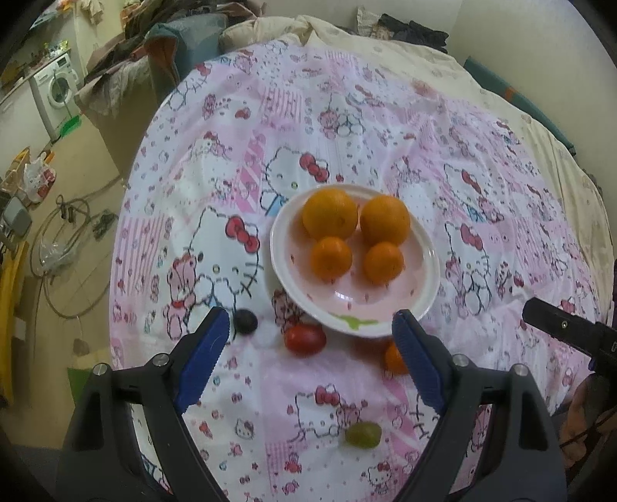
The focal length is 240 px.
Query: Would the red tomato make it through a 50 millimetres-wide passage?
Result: Yes.
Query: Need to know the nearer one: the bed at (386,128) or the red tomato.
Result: The red tomato.
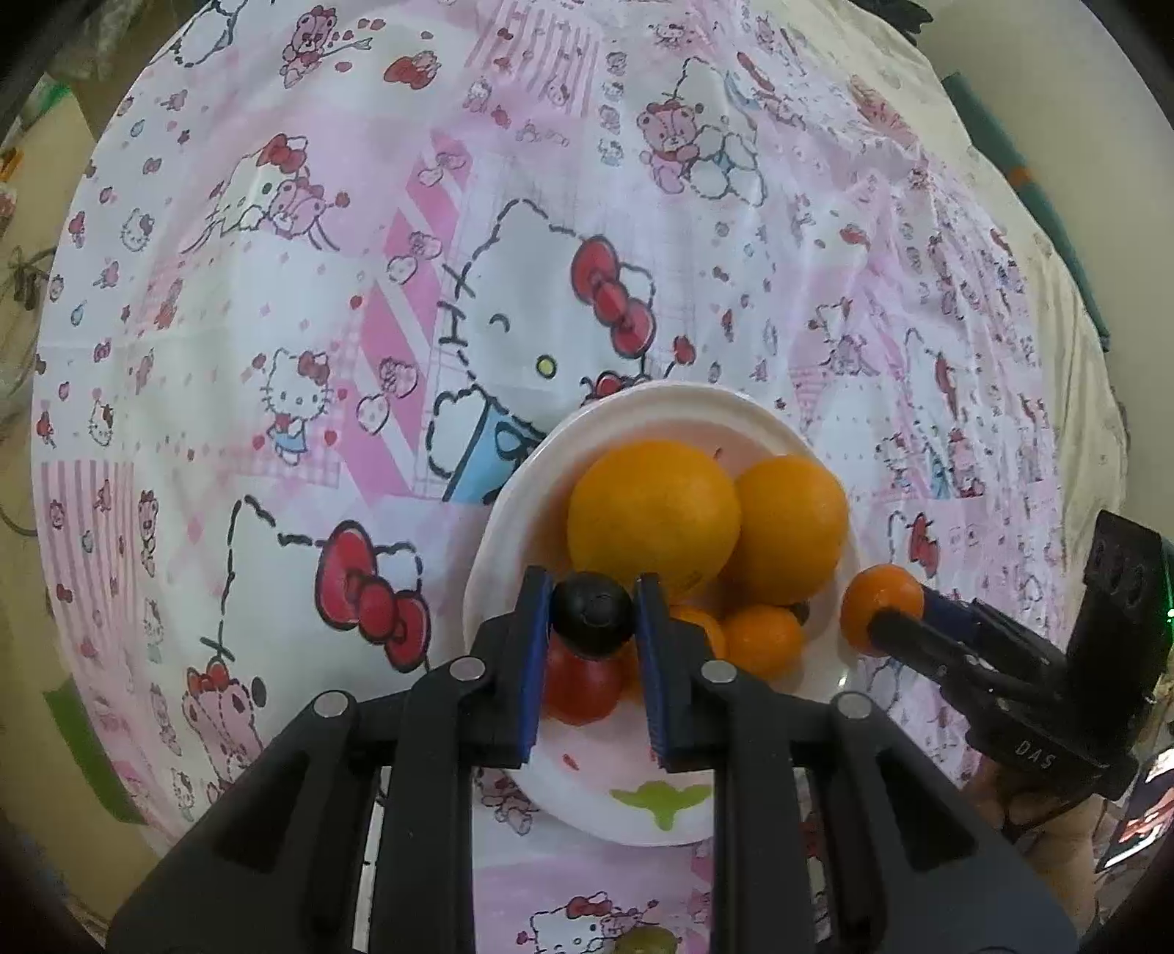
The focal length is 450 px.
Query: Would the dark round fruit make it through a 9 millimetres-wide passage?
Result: No.
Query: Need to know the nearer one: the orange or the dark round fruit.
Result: The dark round fruit.
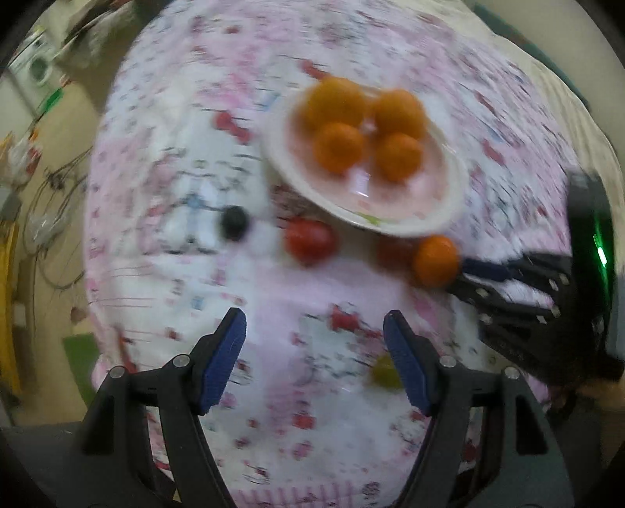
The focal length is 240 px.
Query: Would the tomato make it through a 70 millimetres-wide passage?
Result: Yes.
